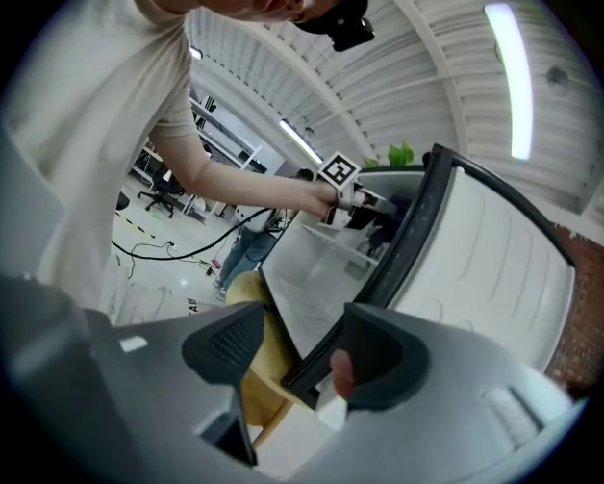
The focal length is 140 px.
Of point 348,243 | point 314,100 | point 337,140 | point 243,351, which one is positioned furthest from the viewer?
point 337,140

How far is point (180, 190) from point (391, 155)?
256.0 cm

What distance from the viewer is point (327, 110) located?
5.680ft

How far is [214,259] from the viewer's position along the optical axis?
1.69 m

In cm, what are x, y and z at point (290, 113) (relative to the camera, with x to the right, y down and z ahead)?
(-21.3, -249.3, 222.4)

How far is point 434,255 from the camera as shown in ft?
0.46

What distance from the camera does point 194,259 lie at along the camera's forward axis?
4.708ft

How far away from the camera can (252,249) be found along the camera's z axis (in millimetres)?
1223

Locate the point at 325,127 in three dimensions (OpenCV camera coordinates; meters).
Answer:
(0.425, -2.037, 2.149)

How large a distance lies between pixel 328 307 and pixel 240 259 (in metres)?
1.03

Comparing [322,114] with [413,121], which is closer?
[413,121]

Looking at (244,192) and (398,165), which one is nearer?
(244,192)

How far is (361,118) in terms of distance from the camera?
1.60m

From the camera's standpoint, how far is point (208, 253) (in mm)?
1713

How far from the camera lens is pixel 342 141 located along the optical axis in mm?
2251

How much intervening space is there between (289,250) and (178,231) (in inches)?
78.60

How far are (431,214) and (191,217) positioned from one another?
3.14 m

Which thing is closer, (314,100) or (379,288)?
(379,288)

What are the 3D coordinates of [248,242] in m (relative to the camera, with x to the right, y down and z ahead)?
(-0.467, 0.010, 1.225)

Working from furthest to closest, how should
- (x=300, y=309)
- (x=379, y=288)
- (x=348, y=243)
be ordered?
(x=348, y=243), (x=300, y=309), (x=379, y=288)

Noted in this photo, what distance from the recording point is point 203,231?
7.096ft

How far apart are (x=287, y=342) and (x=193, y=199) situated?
3040 millimetres

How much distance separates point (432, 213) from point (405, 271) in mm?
87
